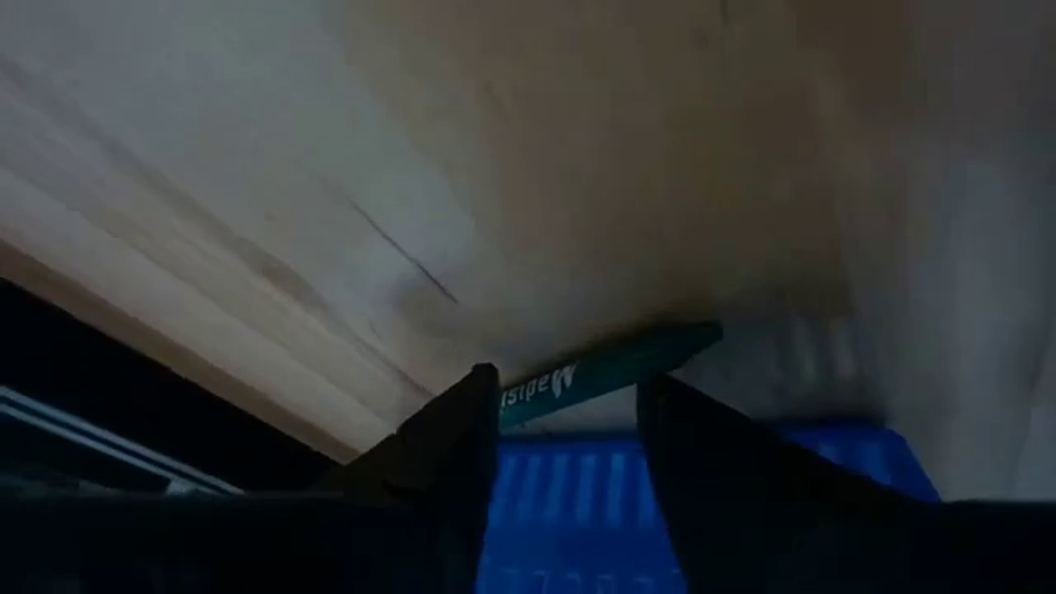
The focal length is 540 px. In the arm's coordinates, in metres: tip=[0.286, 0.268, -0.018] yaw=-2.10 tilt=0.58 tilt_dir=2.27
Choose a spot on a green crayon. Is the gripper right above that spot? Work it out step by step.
Green crayon: at (619, 363)
Going straight down, the gripper lands at: (580, 394)
Offset right in the picture ≈ 0.006 m
Offset up in the picture ≈ 0.024 m
Picture right, in the arm's axes = (cos(yaw), sin(yaw)) = (cos(-2.10), sin(-2.10)) = (-0.505, -0.863)
Picture up, in the arm's axes = (-sin(yaw), cos(yaw)) = (0.863, -0.505)
Move = offset right * picture right + offset up * picture up = 0.006 * (-0.505, -0.863) + 0.024 * (0.863, -0.505) = (0.018, -0.017) m
New position = tip + move = (0.286, 0.268) + (0.018, -0.017) = (0.304, 0.251) m
Distance to move = sqrt(0.018^2 + (-0.017)^2) = 0.025 m
Lined up (within 0.02 m)? 0.025 >= 0.02, so no
